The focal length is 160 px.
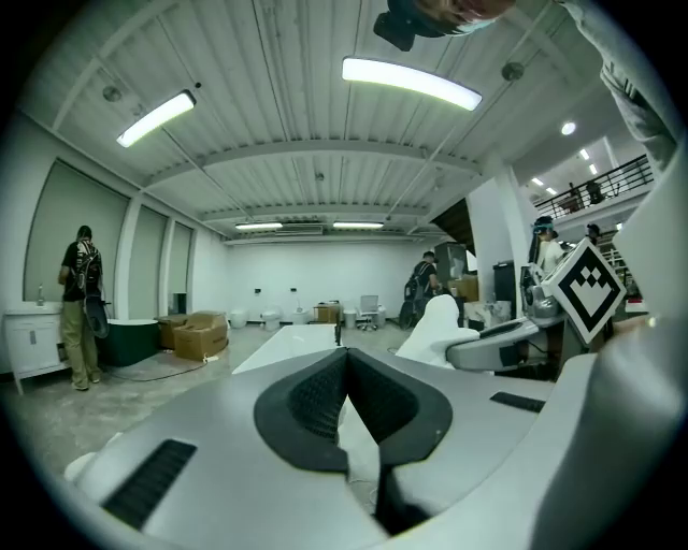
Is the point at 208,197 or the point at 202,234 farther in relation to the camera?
the point at 202,234

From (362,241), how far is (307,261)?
1823mm

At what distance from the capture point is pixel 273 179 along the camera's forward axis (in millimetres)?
2477

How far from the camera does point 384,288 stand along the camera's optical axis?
4.993 metres

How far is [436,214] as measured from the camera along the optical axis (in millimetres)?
3468

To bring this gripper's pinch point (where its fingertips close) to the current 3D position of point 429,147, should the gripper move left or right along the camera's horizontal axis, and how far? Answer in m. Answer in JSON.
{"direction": "right", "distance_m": 1.154}

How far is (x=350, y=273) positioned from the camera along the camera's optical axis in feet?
16.254

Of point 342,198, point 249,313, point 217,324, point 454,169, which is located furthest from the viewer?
point 249,313

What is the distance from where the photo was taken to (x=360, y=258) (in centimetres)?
502.6

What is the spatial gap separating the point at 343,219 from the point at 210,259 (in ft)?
12.845

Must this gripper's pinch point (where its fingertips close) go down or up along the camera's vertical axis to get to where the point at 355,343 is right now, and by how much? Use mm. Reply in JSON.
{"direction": "down", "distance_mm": 1383}

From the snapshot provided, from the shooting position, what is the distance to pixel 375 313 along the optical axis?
3997 mm

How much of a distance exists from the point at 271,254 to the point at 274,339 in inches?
150.09

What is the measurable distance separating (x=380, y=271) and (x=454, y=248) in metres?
2.251

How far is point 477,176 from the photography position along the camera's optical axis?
1990 mm

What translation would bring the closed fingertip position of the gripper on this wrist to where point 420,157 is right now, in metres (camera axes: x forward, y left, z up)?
(1.722, -1.004, 1.585)

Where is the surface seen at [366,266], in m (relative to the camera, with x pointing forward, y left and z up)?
(5.014, -0.624, 0.111)

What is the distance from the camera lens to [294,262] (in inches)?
190.85

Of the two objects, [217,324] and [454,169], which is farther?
[217,324]

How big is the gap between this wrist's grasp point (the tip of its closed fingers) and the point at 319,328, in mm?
2170

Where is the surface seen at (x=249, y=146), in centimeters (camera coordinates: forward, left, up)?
(164.3, 125.2, 162.2)

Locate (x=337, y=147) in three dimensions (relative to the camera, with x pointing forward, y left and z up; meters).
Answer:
(1.730, 0.109, 1.514)

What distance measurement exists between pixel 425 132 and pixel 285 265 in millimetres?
4602

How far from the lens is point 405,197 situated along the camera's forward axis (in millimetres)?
3217

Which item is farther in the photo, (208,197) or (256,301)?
(256,301)

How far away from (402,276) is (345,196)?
3.155 meters

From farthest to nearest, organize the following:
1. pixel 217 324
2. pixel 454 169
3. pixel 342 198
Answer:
pixel 342 198 > pixel 217 324 > pixel 454 169
